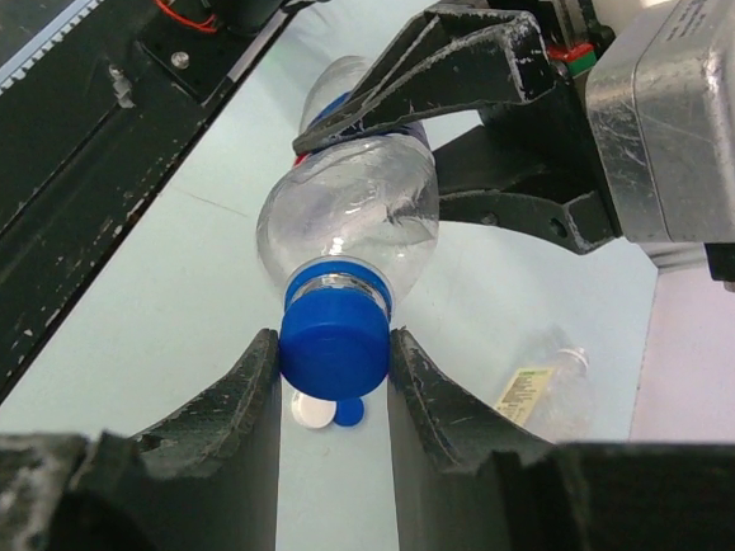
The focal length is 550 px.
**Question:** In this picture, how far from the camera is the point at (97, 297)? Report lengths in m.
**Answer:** 0.385

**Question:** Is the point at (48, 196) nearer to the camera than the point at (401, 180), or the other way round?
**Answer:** point at (401, 180)

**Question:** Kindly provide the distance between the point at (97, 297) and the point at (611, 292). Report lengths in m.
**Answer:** 0.716

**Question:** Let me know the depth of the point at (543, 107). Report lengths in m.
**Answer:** 0.175

